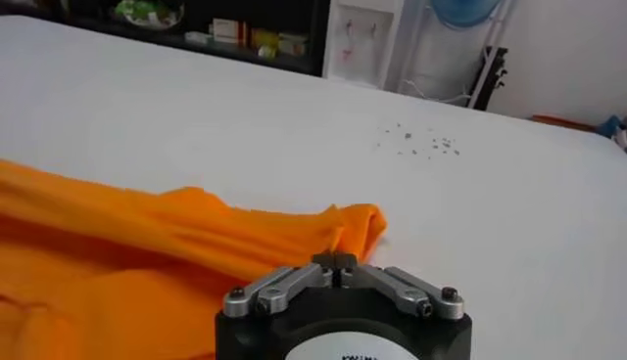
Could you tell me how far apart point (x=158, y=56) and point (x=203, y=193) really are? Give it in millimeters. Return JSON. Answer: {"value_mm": 436}
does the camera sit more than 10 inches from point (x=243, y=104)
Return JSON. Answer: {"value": true}
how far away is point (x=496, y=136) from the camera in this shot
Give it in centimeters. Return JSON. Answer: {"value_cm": 49.3}
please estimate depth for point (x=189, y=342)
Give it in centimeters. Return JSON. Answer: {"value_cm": 21.0}
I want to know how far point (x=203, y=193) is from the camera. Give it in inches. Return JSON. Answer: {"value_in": 11.8}
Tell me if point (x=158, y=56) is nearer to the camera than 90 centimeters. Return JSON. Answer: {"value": true}
